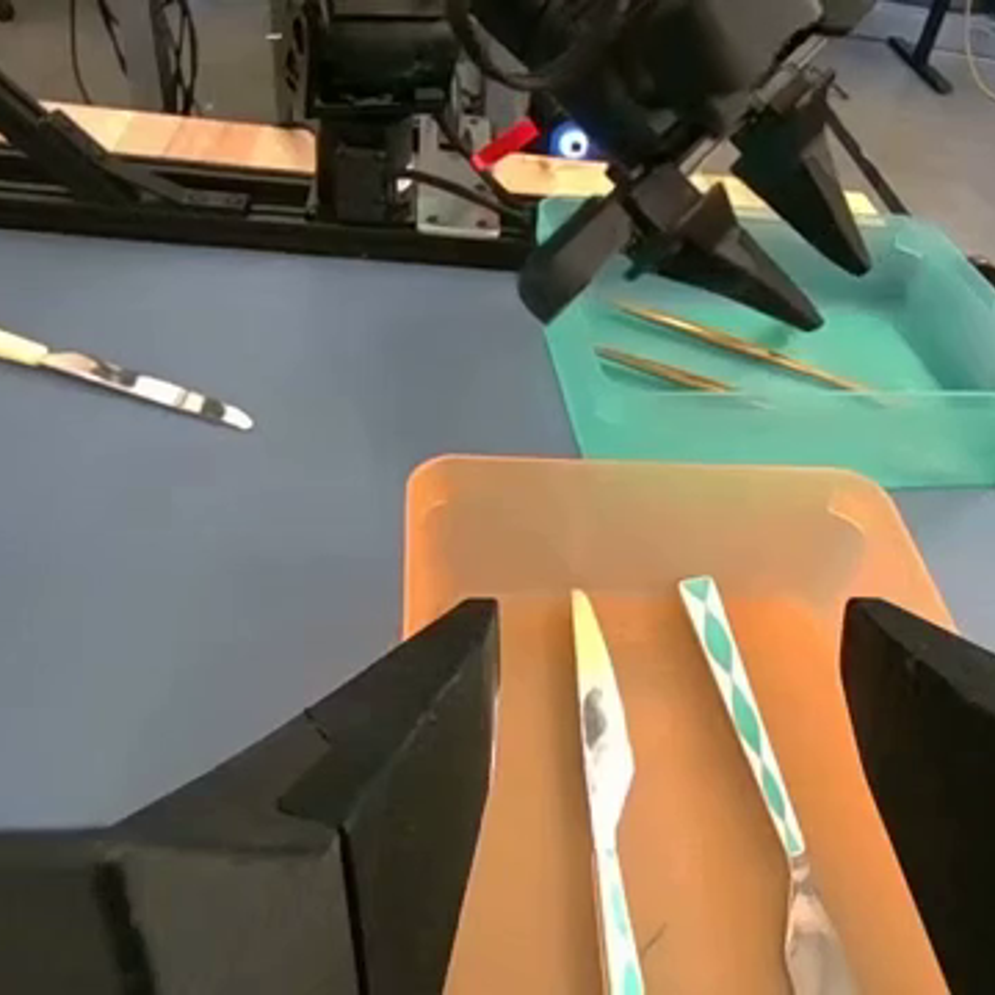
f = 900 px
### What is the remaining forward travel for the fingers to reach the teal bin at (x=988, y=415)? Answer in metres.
0.327 m.

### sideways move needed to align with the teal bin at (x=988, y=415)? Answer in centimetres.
17.5 cm right.

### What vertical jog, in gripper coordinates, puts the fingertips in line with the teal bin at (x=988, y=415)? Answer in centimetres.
6.4 cm down.

